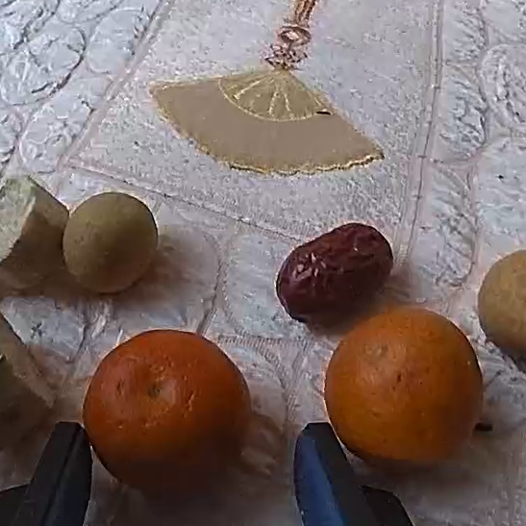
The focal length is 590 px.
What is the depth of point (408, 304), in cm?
13.7
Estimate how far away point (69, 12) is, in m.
0.222
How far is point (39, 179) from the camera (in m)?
0.179
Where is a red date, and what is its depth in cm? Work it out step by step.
Position in the image: (335, 270)
Endpoints: (280, 304), (391, 248)
Apparent span = √((391 − 280)² + (304 − 248)²) = 124 px
True span ≈ 2.9 cm
Distance = focal length × true span / apparent span = 590 × 2.9 / 124 = 13.8 cm
